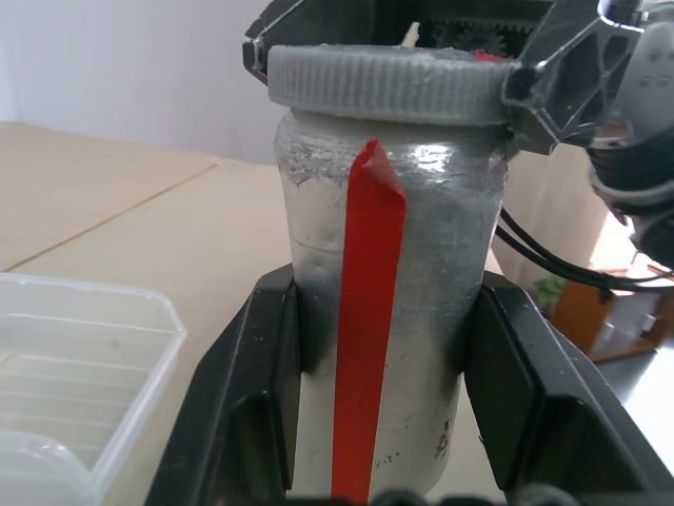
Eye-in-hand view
If I'm looking through this camera, how far away is the smooth jar at [392, 315] in cm? A rough figure will do.
7cm, roughly.
Find the distance between pixel [300, 174] and the camera. (in cm) A rough figure will do.
Around 7cm.
Distance of pixel [418, 276] from the lens in cm? A rough figure will do.
It's 7cm away.
